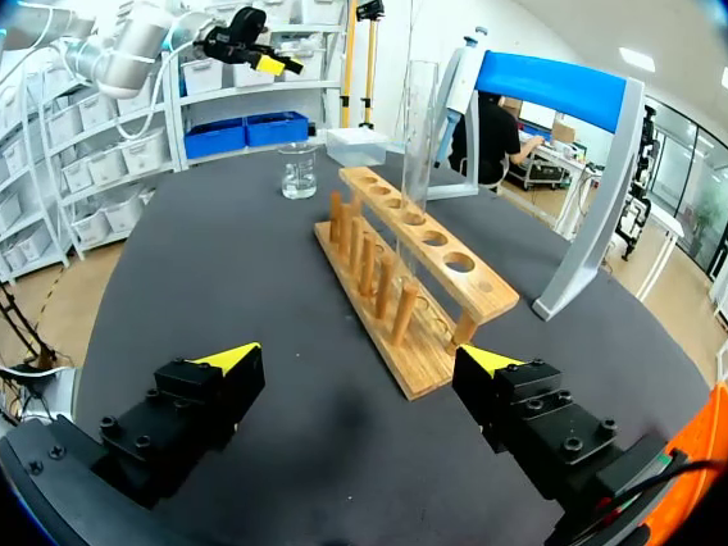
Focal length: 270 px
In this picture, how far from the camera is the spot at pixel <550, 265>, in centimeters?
31.8 centimeters
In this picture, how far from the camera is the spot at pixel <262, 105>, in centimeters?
181.6 centimeters
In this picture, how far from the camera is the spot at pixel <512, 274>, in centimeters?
30.0 centimeters
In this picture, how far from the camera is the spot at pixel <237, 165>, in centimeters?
56.2 centimeters
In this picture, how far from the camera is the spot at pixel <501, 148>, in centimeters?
139.0 centimeters
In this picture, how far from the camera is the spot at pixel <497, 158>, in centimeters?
144.8 centimeters
